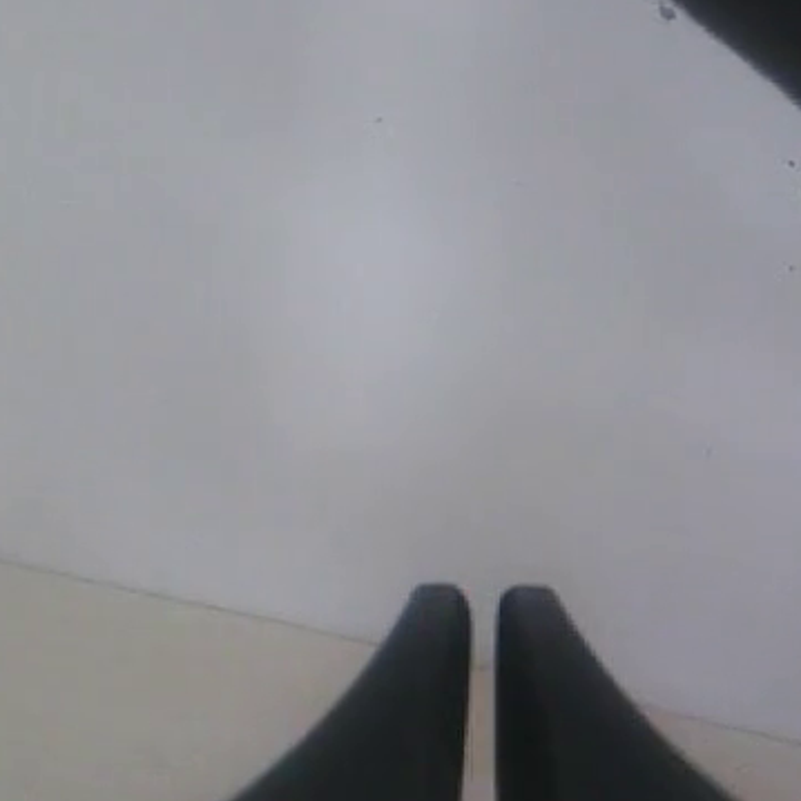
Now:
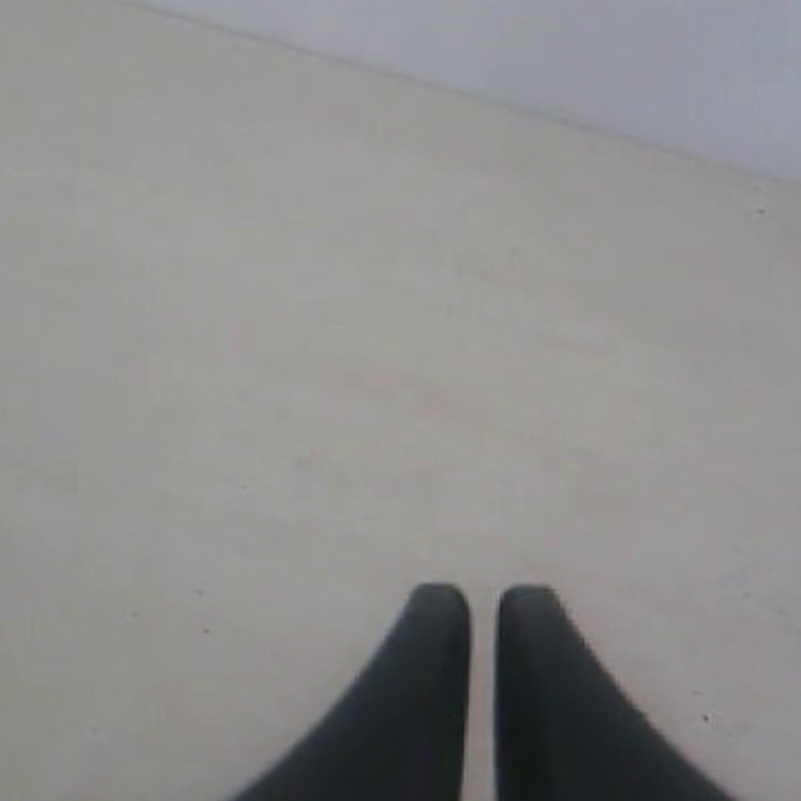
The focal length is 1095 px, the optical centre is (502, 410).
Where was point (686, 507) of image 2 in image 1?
out of view
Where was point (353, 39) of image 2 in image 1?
[301, 615]
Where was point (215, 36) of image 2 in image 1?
[173, 620]
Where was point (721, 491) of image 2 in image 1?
out of view
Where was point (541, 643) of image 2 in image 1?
on the gripper
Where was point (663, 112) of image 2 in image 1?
hidden
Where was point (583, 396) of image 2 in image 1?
out of view
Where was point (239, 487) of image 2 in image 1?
out of view
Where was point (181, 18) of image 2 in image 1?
[144, 602]
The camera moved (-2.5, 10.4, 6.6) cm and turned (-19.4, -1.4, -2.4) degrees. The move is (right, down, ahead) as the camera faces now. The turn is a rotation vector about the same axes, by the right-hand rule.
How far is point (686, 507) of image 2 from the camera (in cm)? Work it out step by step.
In image 1: out of view, so can't triangulate
Depth by eye ~ 40.3 cm
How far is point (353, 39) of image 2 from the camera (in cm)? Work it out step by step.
In image 1: (301, 615)
Lens distortion: small
Corrected for the turn = (301, 615) rotated by (19.4, 1.4, 2.4) degrees = (329, 233)
Parallax in y = 233 - 39 = 194 px
Pixels from centre = 233 - 410 = -177 px
Depth = (focal length * move down - pixels from centre * move ahead) / parallax = (1095 * 10.4 - (-177) * 6.6) / 194 = (11388 - (-1168.2)) / 194 = 12556.2 / 194 = 64.7 cm
